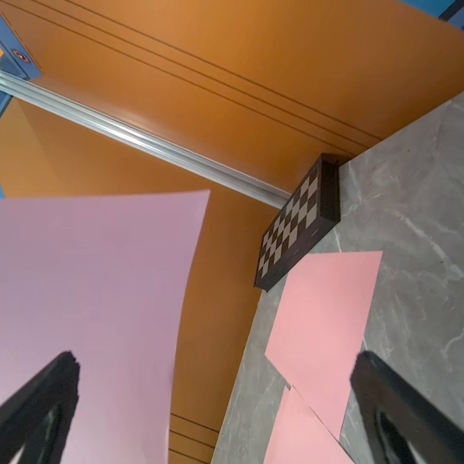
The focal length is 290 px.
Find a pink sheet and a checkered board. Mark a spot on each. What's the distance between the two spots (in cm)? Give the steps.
Pink sheet: pixel (302, 442), depth ≈ 38.0 cm
Checkered board: pixel (307, 216), depth ≈ 55.1 cm
Difference in the image plane ≈ 28.1 cm
Depth difference = 55.1 - 38.0 = 17.1 cm
Distance = √(difference in the image plane² + depth difference²) = √(28.1² + 17.1²) = 32.9 cm
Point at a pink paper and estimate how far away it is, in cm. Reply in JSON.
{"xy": [319, 327], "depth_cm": 44.1}
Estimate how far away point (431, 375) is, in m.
0.246
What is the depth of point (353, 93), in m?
0.420
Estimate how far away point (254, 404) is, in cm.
57.4
